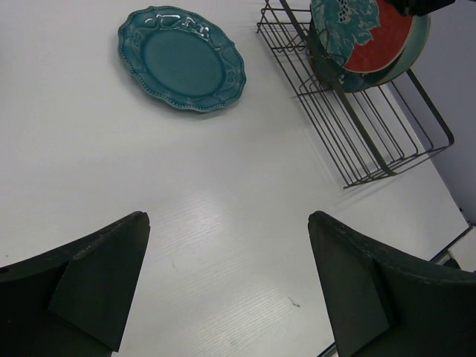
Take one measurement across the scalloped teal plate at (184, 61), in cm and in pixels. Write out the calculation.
Real span ≈ 20.4 cm
Edge pixels: (119, 27), (242, 89)
Span in the image = √((242 − 119)² + (89 − 27)²) = 138 px
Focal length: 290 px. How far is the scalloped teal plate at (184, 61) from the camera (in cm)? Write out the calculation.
Depth = focal length × real span ÷ span in the image = 290 × 20.4 ÷ 138 = 42.9 cm
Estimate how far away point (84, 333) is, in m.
0.088
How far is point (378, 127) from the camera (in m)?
0.654
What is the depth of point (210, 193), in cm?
40.9
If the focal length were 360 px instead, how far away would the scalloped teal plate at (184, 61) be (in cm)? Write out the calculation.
Depth = focal length × real span ÷ span in the image = 360 × 20.4 ÷ 138 = 53.2 cm
